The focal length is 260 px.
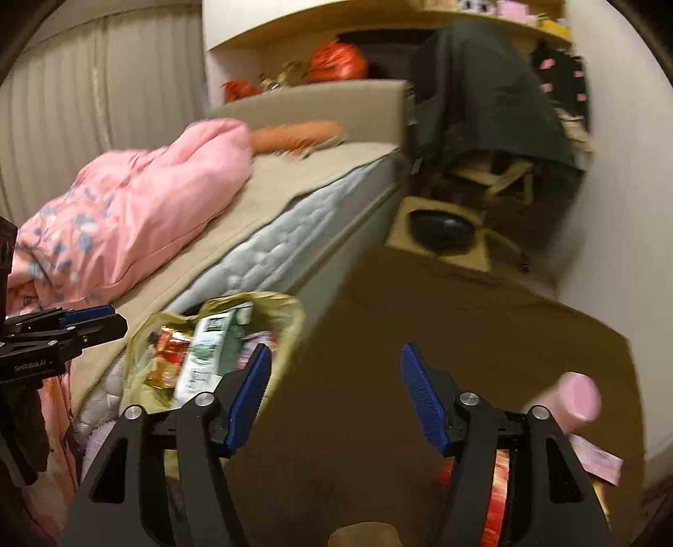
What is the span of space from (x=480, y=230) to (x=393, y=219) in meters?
0.485

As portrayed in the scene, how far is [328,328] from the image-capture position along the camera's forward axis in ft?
0.922

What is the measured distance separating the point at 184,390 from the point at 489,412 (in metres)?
0.268

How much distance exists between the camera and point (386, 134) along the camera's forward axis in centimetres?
106.5

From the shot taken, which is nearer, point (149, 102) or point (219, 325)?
point (219, 325)

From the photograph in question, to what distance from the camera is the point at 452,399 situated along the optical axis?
74mm

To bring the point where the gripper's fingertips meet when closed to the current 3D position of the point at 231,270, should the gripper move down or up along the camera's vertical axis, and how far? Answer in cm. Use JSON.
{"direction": "up", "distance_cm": 5.8}

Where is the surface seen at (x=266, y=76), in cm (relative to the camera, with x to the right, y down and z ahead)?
(-60.6, -175.3, 163.1)

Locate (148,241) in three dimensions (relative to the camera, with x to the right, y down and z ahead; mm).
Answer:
(-322, -70, 353)

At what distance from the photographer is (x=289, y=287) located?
0.561 meters

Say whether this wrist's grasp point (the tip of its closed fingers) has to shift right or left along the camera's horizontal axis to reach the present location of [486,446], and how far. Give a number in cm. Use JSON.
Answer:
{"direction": "right", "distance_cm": 3.9}

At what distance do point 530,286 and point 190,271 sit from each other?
1355 mm

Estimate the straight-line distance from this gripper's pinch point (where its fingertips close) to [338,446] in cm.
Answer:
11.4

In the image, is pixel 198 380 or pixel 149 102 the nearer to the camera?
pixel 198 380

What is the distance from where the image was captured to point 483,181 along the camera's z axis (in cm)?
84.2

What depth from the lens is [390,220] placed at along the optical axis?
117.0cm

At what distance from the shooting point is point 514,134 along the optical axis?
59.5 cm

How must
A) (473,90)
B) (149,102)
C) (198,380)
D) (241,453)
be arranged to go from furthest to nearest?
(149,102) → (473,90) → (198,380) → (241,453)

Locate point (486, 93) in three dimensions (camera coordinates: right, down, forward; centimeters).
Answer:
(47.5, -60.8, 56.4)

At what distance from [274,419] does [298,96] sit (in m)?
1.486

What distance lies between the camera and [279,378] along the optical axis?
23.4 cm

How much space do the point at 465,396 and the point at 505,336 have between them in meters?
0.247

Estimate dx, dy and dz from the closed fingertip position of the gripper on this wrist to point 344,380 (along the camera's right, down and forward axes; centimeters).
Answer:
(0.5, 5.5, 10.5)

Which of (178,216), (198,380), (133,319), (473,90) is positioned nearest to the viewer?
(198,380)

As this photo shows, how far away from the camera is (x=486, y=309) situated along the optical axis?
288 millimetres

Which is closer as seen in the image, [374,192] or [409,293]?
[409,293]

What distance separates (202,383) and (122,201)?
0.411 m
